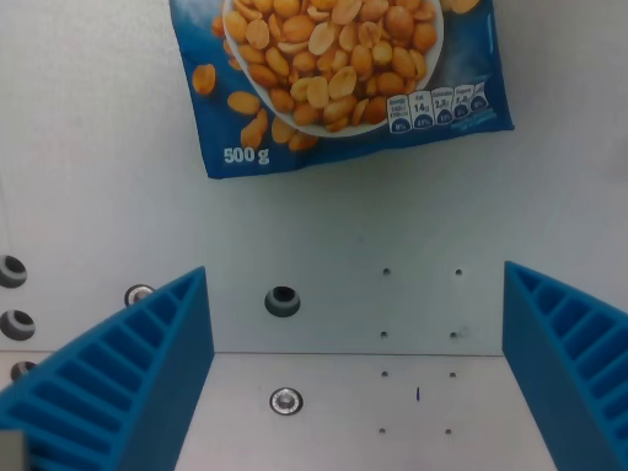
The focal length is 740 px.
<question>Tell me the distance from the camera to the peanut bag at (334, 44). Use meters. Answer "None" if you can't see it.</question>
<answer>0.301</answer>
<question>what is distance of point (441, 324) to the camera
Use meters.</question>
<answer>0.384</answer>
